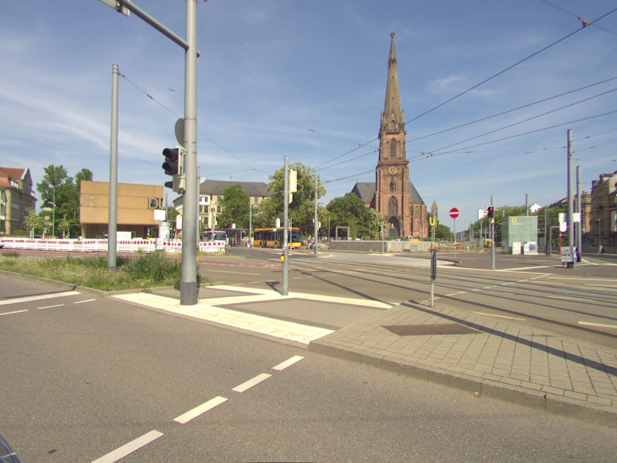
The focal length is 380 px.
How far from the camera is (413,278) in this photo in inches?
584

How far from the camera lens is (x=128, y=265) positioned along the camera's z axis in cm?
1269

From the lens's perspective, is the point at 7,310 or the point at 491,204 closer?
the point at 7,310

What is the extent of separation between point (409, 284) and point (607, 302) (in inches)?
192

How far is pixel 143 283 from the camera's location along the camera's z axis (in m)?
10.1

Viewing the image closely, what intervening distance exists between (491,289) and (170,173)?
31.3 ft

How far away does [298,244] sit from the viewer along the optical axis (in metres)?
50.7

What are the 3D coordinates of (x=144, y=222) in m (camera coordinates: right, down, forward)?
(-19.88, -1.13, 45.20)

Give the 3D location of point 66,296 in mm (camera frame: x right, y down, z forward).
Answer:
(-5691, 1486, 8680)

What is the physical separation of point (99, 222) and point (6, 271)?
32.2 meters

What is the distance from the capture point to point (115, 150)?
1282cm

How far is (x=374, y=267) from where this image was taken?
2096cm

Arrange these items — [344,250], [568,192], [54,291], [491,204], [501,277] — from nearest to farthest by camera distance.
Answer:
[54,291] → [501,277] → [491,204] → [568,192] → [344,250]

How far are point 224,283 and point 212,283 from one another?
58 cm

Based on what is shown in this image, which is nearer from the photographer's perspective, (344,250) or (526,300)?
(526,300)

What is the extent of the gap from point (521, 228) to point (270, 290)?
137 ft

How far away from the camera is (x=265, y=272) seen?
16657 mm

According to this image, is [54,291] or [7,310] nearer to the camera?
[7,310]

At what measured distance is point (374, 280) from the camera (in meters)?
13.8

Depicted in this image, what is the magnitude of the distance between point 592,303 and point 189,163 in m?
9.53

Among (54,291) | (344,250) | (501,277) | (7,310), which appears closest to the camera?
(7,310)

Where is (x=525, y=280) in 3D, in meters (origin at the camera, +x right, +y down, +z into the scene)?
(8.00, 1.76, 14.86)

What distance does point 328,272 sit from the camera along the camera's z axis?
56.7 ft
